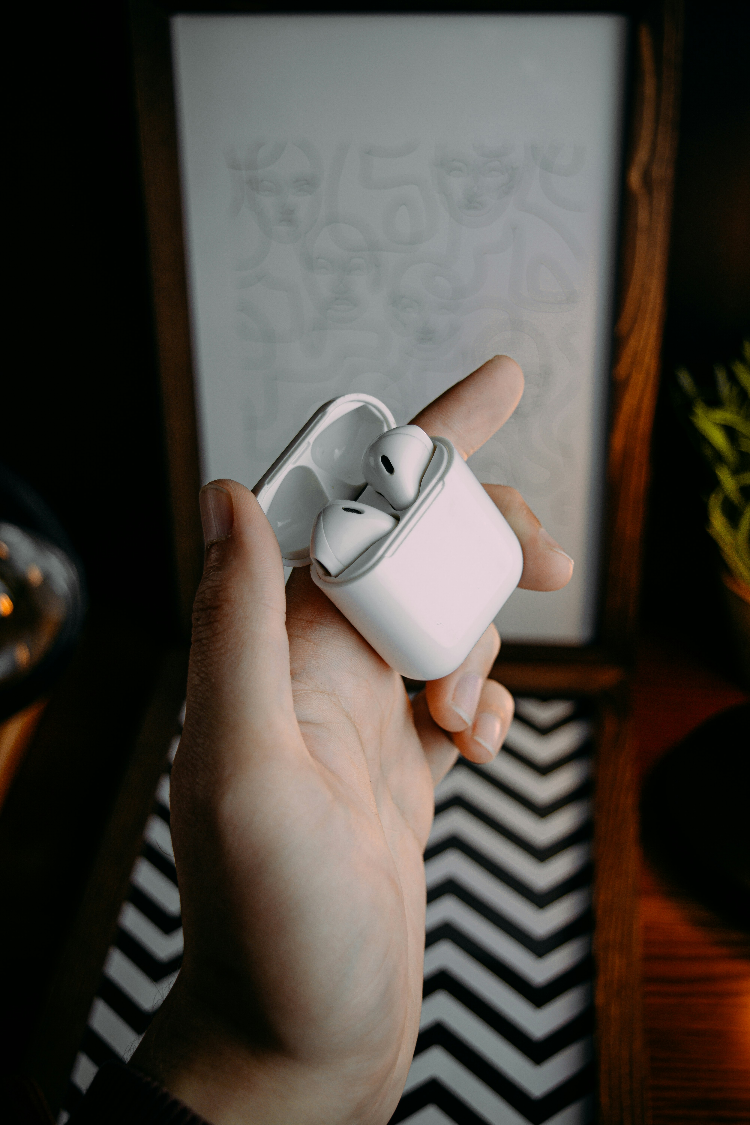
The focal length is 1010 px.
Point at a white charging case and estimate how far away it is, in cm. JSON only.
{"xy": [408, 562], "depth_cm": 21.0}
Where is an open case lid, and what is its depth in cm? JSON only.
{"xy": [321, 469], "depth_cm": 23.6}
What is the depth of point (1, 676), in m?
0.186
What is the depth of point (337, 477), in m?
0.238
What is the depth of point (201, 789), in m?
0.193
